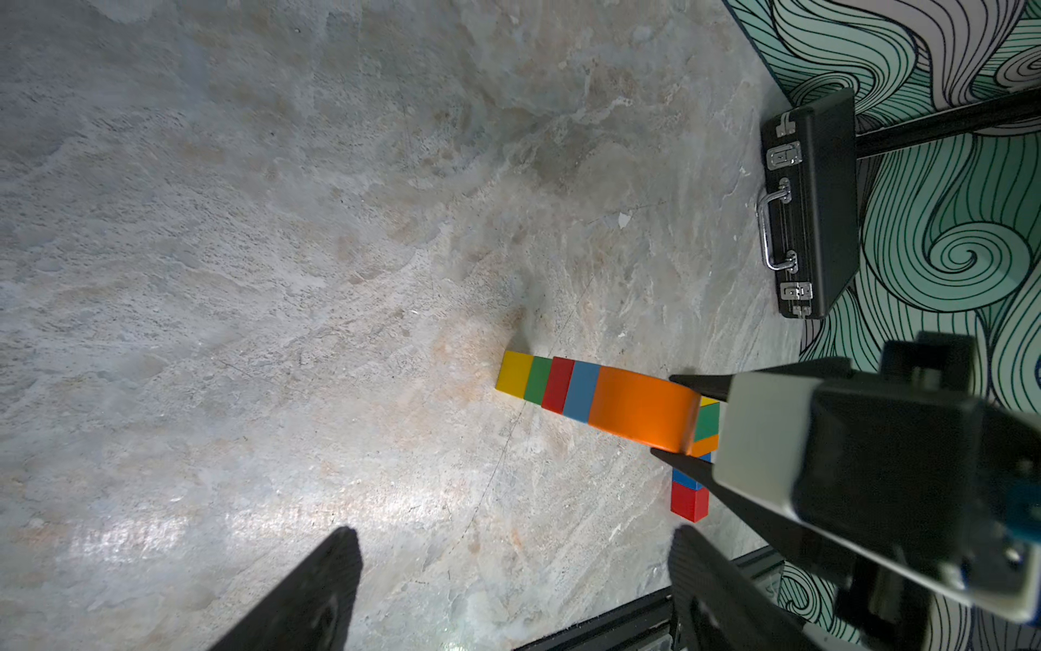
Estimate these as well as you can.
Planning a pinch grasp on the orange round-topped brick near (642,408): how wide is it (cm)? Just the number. 3.2
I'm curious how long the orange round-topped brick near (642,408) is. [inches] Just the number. 2.0
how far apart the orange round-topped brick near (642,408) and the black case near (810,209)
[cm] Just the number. 54.9
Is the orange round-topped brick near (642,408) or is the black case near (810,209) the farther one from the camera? black case
